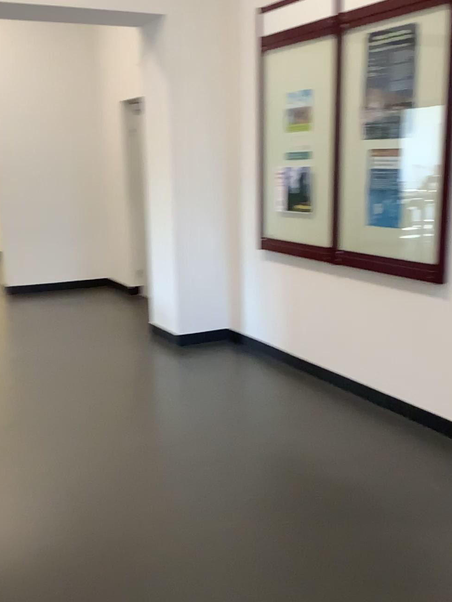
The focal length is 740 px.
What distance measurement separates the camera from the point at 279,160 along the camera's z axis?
194 inches

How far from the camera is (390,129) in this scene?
155 inches

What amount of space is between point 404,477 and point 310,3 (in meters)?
2.82

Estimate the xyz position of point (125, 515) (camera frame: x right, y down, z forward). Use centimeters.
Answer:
(-41, 88, 302)

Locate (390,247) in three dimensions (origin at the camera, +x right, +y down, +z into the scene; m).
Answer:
(0.90, -0.29, 4.05)

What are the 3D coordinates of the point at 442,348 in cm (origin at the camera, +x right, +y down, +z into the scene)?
(112, 25, 379)

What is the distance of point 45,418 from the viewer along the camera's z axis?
4.21 m

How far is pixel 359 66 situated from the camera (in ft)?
13.6

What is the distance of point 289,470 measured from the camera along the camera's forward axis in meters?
3.44

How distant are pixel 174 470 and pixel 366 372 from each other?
1.46 meters

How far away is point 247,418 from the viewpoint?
164 inches

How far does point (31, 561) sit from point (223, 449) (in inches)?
49.3

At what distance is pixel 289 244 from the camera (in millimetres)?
4910

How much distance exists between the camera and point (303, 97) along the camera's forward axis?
462 cm

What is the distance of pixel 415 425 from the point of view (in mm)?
3998
